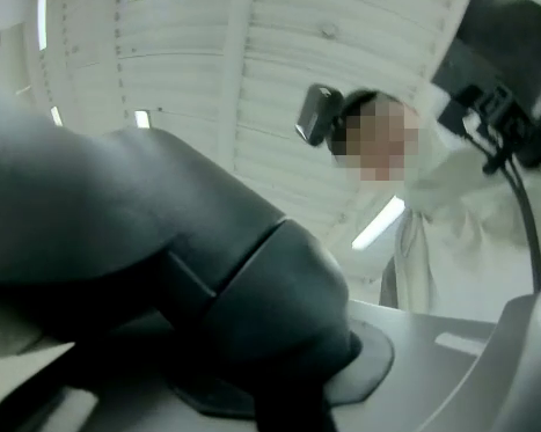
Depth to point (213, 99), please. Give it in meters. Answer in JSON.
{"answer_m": 1.56}
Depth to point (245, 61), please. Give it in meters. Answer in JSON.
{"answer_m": 1.24}
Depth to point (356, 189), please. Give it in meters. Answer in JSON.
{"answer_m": 1.90}
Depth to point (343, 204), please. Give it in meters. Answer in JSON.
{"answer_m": 2.11}
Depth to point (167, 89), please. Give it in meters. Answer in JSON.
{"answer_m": 1.56}
